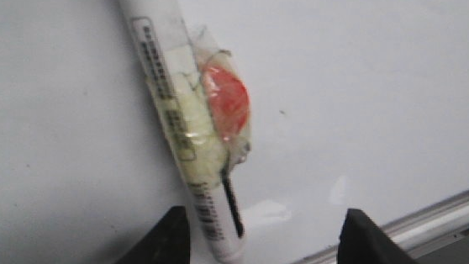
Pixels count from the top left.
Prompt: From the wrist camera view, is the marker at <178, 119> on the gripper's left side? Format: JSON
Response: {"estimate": true}

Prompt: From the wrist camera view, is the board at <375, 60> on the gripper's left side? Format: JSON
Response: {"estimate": false}

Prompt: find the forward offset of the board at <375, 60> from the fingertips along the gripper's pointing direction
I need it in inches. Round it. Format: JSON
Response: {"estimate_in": 3}

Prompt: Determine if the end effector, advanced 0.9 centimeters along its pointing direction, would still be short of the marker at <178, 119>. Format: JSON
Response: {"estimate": true}

